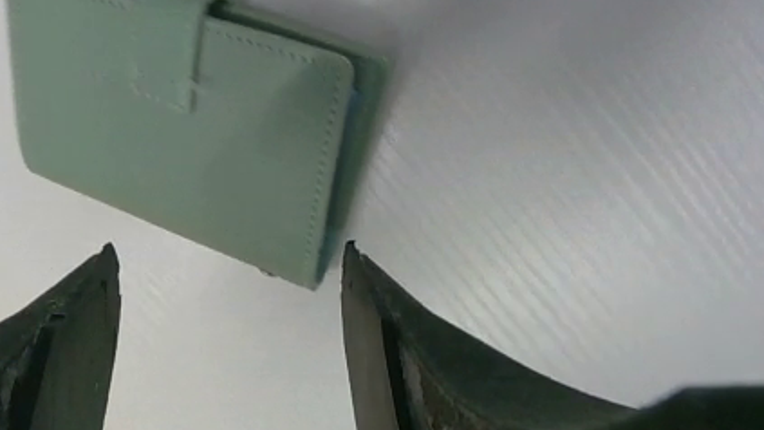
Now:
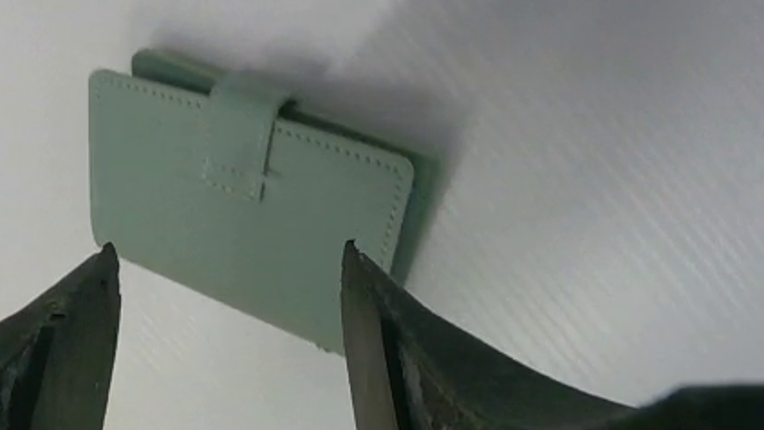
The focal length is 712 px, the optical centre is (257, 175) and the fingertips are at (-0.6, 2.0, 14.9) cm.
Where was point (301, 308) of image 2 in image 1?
[241, 230]
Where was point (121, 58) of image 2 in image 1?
out of view
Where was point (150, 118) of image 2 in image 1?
[72, 22]
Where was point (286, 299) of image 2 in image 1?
[224, 220]
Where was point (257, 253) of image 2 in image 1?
[191, 170]
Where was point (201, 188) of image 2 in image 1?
[130, 101]
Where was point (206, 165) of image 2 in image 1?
[134, 73]
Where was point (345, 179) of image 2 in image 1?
[280, 83]
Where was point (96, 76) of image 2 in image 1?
out of view
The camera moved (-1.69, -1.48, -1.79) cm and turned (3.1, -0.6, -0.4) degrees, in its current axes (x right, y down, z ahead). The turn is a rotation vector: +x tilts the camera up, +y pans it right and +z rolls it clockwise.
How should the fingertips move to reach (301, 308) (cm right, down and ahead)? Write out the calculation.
In image 1: (241, 230)
Lens distortion: small
Corrected for the turn = (241, 230) rotated by (-3.1, 0.6, 0.4) degrees = (248, 269)
Shift in x = 248 - 301 = -53 px
Pixels from centre = 248 - 257 = -9 px
Depth = (focal length * move right - pixels from centre * move ahead) / shift = (712 * (-1.69) - (-9) * (-1.79)) / (-53) = (-1203.28 - 16.11) / (-53) = -1219.39 / (-53) = 23.0 cm
Right of the camera = (x - centre x) * depth / focal length = (301 - 257) * 23.0 / 712 = 1.4 cm
Down from the camera = (y - centre y) * depth / focal length = (308 - 175) * 23.0 / 712 = 4.3 cm
Offset = (right, down, depth) - fingertips = (1.4, 4.3, 23.0) - (-0.6, 2.0, 14.9) = (2.0, 2.3, 8.1) cm
Would the fingertips close on that exact spot? no
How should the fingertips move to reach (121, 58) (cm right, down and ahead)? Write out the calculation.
In image 1: out of view, so can't triangulate
Depth ≈ 24.4 cm
Right of the camera = (x - centre x) * depth / focal length = (121 - 257) * 24.4 / 712 = -4.7 cm
Down from the camera = (y - centre y) * depth / focal length = (58 - 175) * 24.4 / 712 = -4.0 cm
Offset = (right, down, depth) - fingertips = (-4.7, -4.0, 24.4) - (-0.6, 2.0, 14.9) = (-4.1, -6.0, 9.5) cm
Would the fingertips close on that exact spot? no
